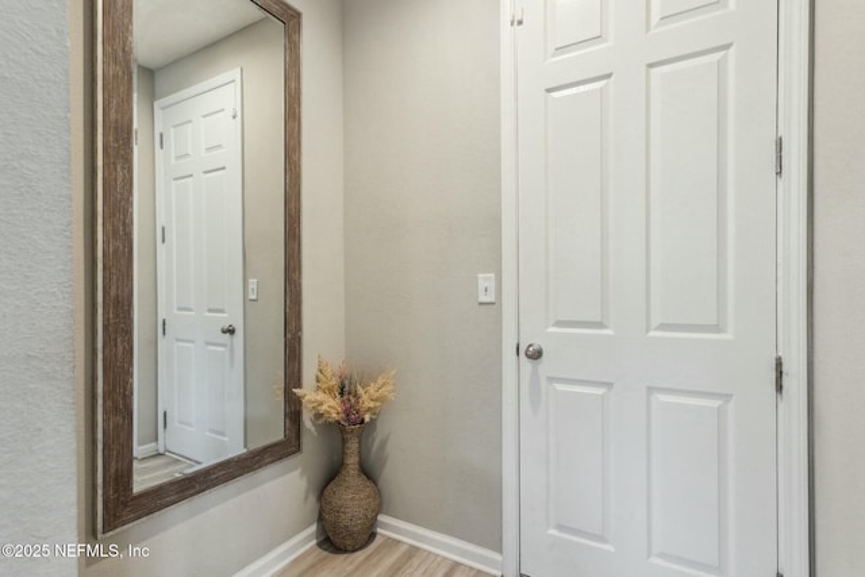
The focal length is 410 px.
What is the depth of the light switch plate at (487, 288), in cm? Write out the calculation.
Opposite edges: (486, 273), (487, 304)
Actual size ≈ 12.5 cm
Size in the image = √((487 - 486)² + (304 - 273)²) = 31 px
Depth = focal length · actual size / size in the image = 410 · 12.5 / 31 = 165.3 cm
